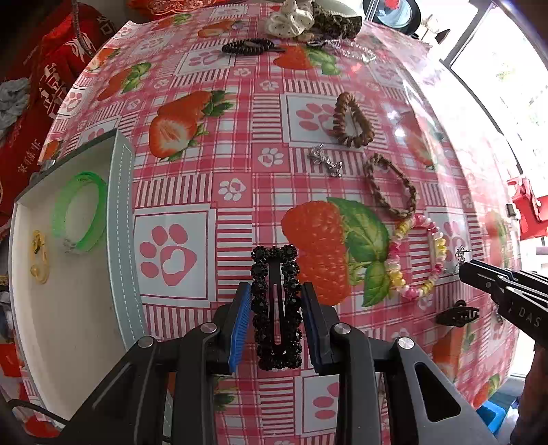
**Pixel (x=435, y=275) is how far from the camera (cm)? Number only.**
14.4

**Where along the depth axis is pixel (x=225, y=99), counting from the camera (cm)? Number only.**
17.1

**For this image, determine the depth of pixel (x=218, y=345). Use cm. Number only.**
7.1

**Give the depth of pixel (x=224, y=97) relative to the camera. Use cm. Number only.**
17.2

